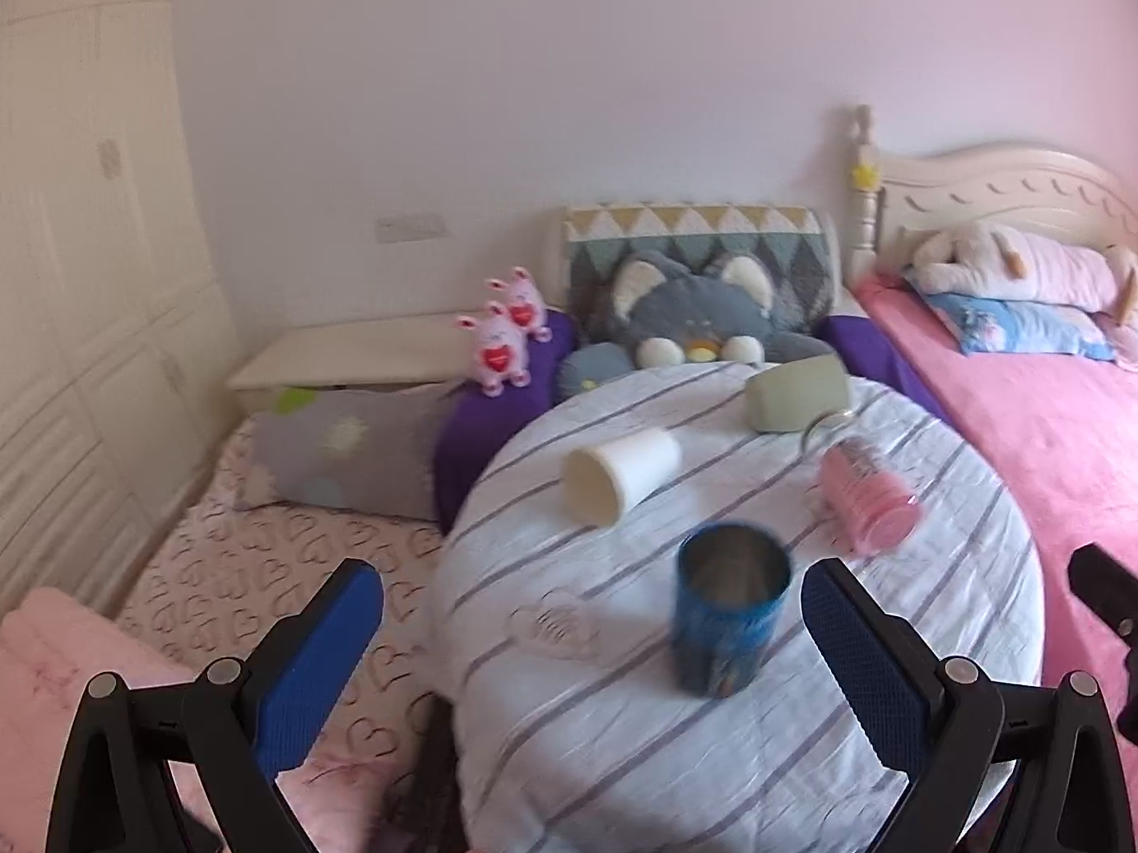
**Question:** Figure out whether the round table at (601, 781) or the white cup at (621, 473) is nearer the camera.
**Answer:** The round table

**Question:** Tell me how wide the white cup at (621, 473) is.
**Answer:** 0.060 m

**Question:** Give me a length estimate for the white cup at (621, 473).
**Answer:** 0.111 m

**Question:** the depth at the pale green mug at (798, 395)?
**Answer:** 0.492 m

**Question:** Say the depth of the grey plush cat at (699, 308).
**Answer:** 1.072 m

